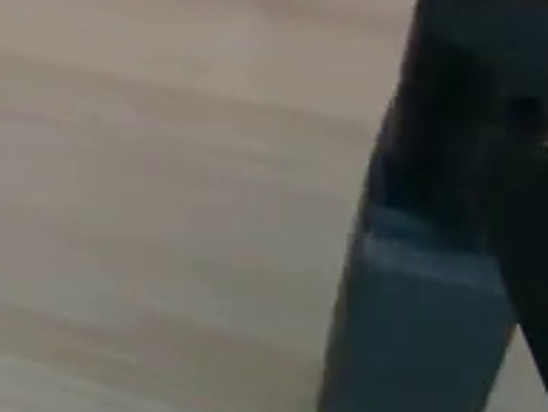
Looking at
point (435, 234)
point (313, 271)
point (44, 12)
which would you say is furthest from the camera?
point (44, 12)

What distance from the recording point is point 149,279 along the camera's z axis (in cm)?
33.9

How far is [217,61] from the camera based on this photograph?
469 millimetres

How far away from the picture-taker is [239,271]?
349mm

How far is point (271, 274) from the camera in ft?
1.148

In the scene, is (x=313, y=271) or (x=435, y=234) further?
(x=313, y=271)

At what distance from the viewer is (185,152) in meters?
0.406

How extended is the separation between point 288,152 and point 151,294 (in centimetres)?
10.7

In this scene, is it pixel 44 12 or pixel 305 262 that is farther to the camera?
pixel 44 12

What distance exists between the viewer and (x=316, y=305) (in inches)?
13.38

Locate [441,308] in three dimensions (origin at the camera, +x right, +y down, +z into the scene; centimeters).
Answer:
(3.3, 2.1, 20.8)

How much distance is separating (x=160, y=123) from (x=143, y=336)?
0.429 feet

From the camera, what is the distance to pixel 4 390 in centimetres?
29.0

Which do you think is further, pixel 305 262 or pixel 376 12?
pixel 376 12

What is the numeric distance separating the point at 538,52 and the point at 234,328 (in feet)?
0.538

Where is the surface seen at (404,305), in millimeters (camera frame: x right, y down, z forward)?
(26, 21, 210)

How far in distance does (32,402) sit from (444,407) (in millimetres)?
128

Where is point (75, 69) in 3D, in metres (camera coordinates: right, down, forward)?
(-0.095, -0.066, 0.452)

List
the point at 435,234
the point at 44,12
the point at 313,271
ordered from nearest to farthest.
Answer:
the point at 435,234 < the point at 313,271 < the point at 44,12

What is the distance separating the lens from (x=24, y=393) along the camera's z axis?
0.957 ft

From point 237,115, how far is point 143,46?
7.5 cm

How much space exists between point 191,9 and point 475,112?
33.6 cm

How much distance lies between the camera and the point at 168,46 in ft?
1.563
